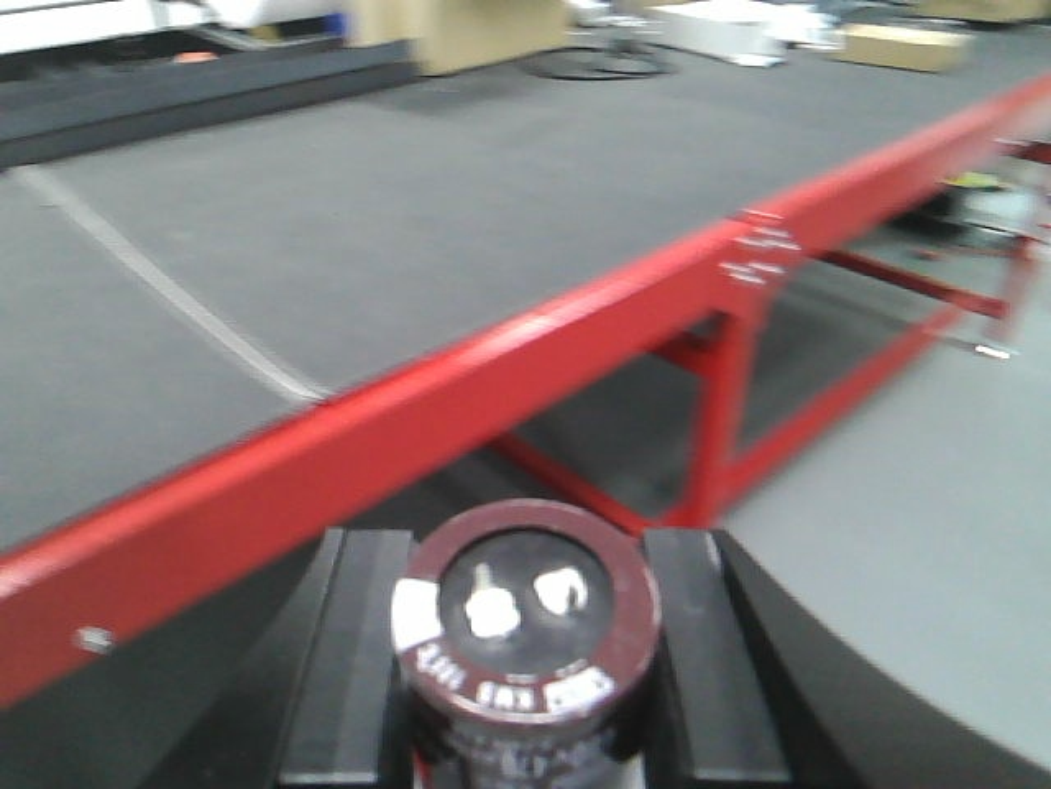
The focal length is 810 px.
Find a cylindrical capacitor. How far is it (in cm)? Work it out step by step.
Position in the image: (527, 609)
Endpoints: (394, 644), (656, 644)
Size in the image = 656 - 394 = 262 px
True size ≈ 3.0 cm
Depth = focal length · true size / size in the image = 810 · 3.0 / 262 = 9.3 cm
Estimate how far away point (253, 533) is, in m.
0.568
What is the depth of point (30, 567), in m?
0.504
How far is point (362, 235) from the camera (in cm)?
103.6
